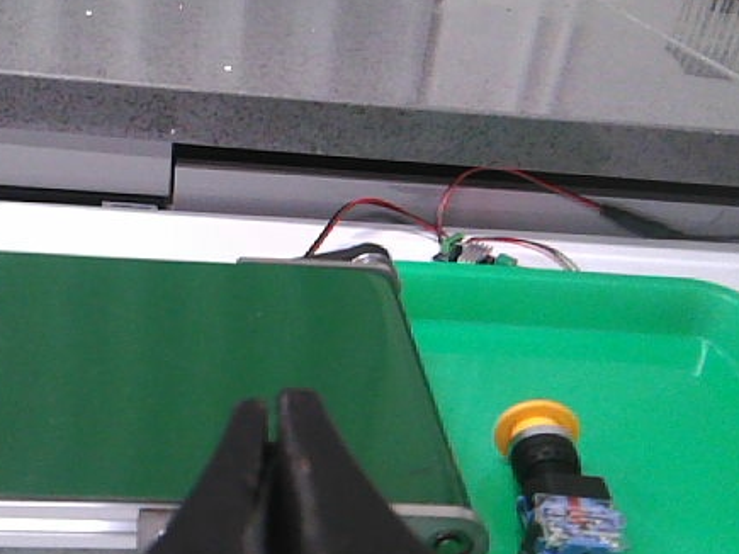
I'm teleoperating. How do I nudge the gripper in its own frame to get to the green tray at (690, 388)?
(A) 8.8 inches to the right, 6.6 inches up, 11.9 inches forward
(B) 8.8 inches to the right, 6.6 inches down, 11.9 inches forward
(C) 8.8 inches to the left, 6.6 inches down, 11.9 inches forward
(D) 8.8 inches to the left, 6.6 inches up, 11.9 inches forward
B
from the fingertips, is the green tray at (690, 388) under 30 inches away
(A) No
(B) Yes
B
